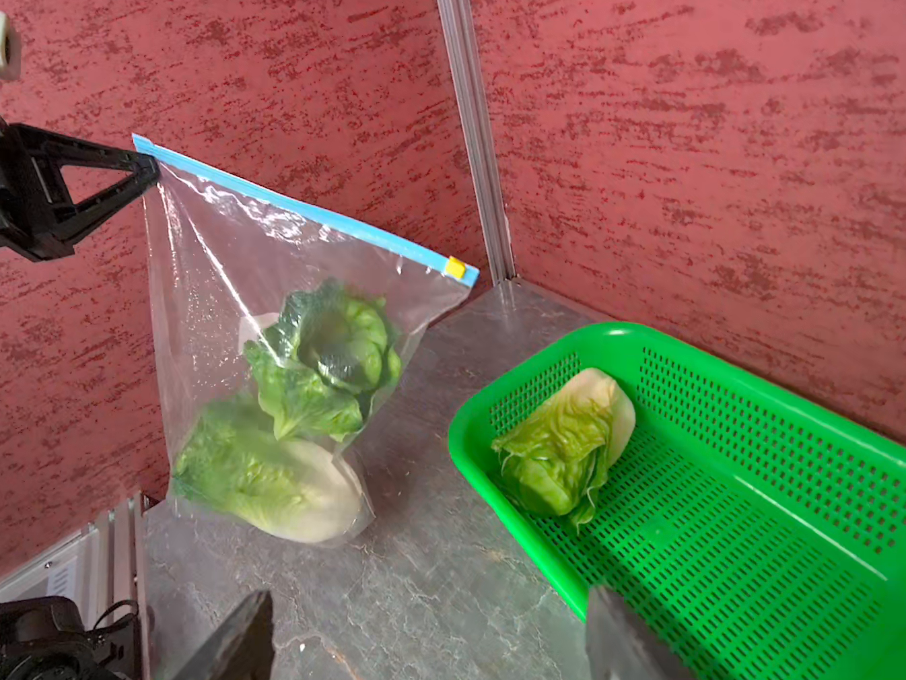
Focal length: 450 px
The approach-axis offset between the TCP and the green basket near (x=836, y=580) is 19.6cm.
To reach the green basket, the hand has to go right.
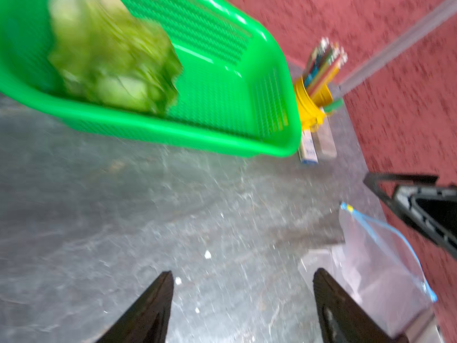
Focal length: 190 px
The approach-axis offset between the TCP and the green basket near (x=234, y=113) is 34.0cm.
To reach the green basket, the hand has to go left.
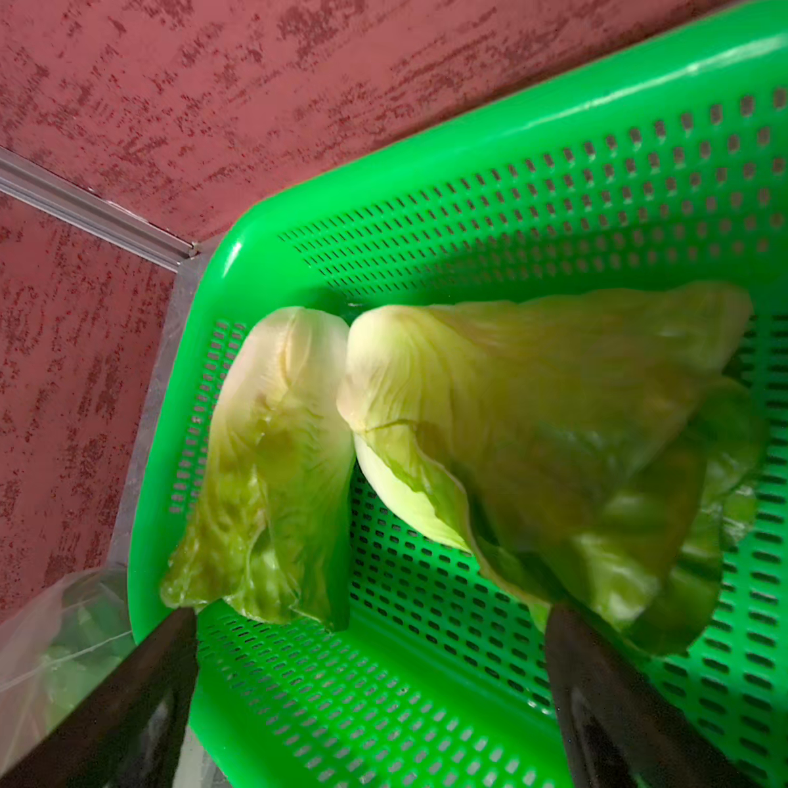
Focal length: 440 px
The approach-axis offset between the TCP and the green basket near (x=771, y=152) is 9.3cm.
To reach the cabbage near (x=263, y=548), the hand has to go left.
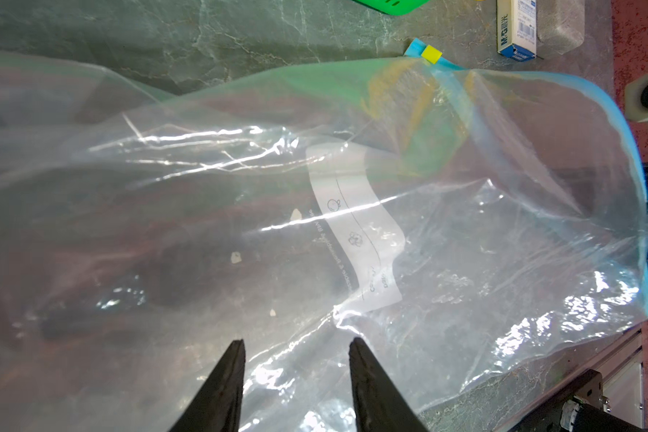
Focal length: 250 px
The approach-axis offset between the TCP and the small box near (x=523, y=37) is 25.5cm.
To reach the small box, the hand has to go right.
